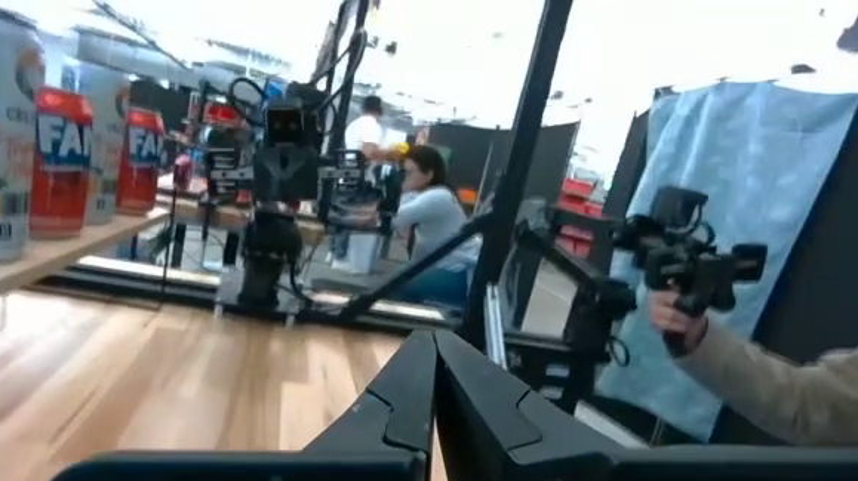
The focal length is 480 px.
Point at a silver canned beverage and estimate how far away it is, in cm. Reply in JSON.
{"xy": [102, 82], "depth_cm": 45.1}
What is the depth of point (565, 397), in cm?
89.1
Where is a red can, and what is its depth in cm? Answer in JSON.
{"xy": [64, 110], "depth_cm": 37.9}
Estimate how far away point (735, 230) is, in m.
1.978
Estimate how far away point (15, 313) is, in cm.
58.3
